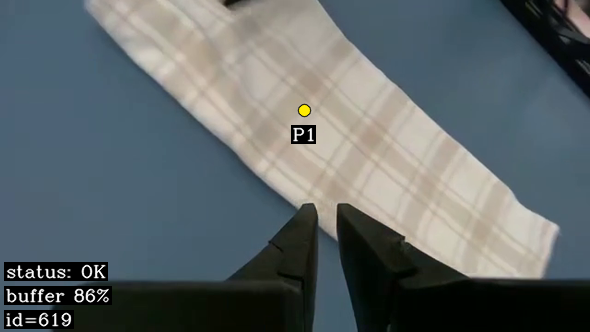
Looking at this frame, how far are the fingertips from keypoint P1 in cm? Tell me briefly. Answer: 19.7 centimetres, roughly.
